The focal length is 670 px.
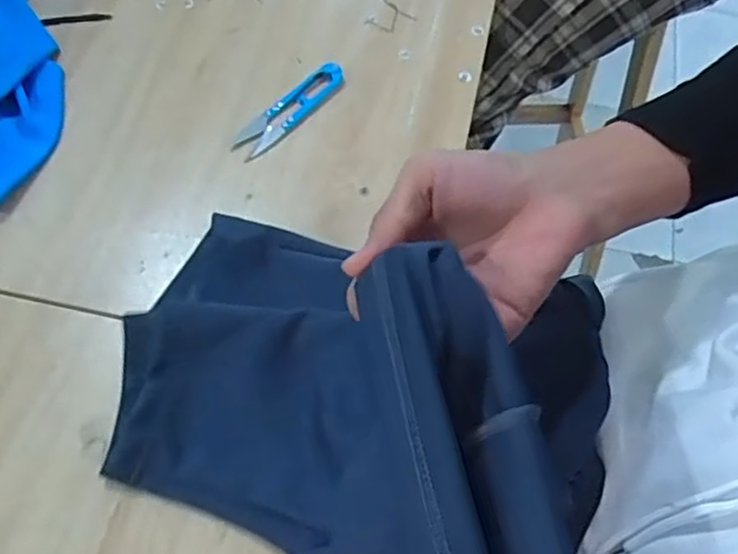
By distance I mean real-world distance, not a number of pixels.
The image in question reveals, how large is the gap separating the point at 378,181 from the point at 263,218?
3.84 inches

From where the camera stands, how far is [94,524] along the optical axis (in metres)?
0.414

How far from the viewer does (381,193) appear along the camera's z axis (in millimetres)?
544

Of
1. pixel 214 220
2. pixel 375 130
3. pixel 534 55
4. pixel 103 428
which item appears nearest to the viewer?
pixel 103 428

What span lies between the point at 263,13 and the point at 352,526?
1.584ft

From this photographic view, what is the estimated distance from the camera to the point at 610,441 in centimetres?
44.5

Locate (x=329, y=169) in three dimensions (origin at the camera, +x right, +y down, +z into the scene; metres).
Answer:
(-0.032, -0.088, 0.552)

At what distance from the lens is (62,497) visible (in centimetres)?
42.1

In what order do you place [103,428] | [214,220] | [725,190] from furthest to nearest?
[214,220]
[103,428]
[725,190]

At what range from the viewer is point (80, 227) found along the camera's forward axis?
51.6 cm

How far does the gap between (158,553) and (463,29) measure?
0.505 meters

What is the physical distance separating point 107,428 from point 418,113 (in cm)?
35.2

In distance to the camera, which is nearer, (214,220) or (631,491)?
(631,491)

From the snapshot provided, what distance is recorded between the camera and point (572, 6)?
26.71 inches

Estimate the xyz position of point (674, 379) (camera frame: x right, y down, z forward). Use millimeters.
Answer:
(201, 67, 444)

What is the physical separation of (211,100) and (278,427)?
0.312m

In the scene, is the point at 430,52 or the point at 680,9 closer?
the point at 430,52

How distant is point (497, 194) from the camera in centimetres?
35.5

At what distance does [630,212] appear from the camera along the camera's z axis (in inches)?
14.75

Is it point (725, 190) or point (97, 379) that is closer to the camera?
point (725, 190)

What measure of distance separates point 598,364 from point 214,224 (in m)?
0.293

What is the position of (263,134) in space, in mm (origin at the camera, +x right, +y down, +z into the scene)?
(-89, -120, 567)

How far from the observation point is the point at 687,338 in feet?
1.479
